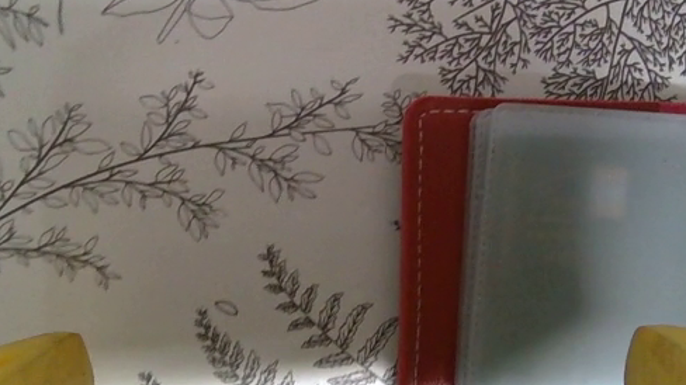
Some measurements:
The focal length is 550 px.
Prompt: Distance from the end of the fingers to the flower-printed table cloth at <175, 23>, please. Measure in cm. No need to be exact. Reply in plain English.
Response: The flower-printed table cloth at <175, 23> is located 8 cm from the end effector's fingertips.

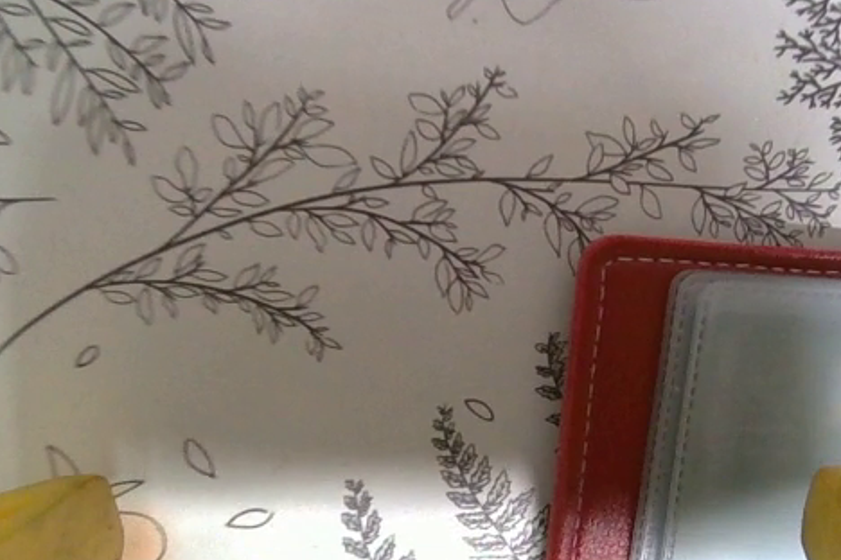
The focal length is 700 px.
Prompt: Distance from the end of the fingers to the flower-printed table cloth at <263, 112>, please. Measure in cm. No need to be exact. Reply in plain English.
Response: The flower-printed table cloth at <263, 112> is located 6 cm from the end effector's fingertips.

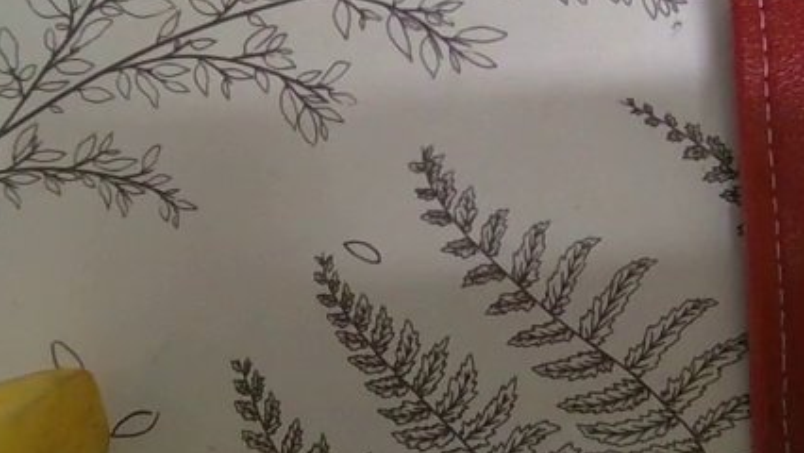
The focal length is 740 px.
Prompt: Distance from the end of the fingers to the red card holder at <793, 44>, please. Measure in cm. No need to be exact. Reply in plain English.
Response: The red card holder at <793, 44> is located 6 cm from the end effector's fingertips.

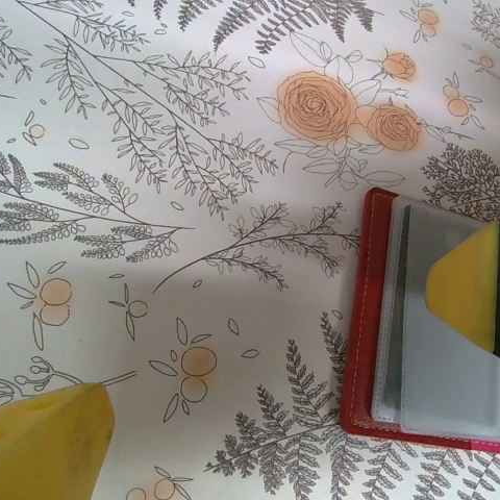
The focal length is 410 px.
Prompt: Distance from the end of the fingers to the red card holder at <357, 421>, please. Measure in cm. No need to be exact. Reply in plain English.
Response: The red card holder at <357, 421> is located 7 cm from the end effector's fingertips.

